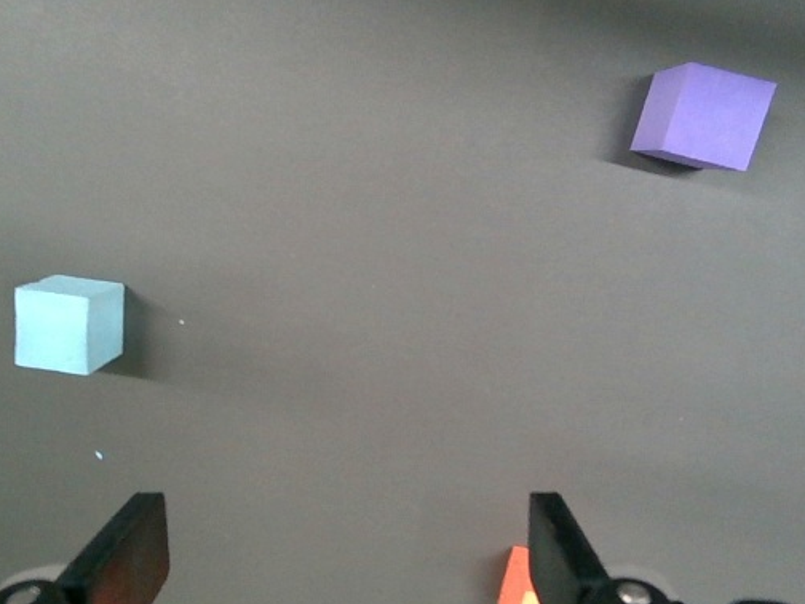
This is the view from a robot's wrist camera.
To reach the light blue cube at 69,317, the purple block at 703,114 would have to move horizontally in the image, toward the left.
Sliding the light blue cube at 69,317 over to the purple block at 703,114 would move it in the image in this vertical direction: up.
